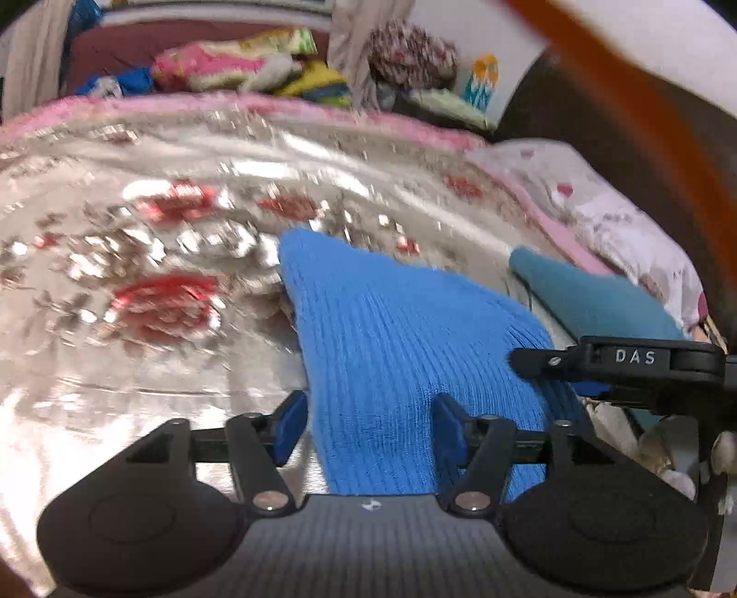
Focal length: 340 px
**Question:** So how far away from us is the silver flowered bedspread near 138,359 in this picture? A rough figure will do. Tell me briefly.
**Answer:** Looks like 18 centimetres.

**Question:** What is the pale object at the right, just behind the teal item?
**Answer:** A pillow with reddish spots

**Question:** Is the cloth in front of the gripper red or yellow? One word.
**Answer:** Blue

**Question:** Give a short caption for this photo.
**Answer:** A robot gripper works with cloth over a shiny flowered bedspread.

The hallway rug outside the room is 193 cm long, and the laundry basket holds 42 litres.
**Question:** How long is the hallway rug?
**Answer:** 193 cm

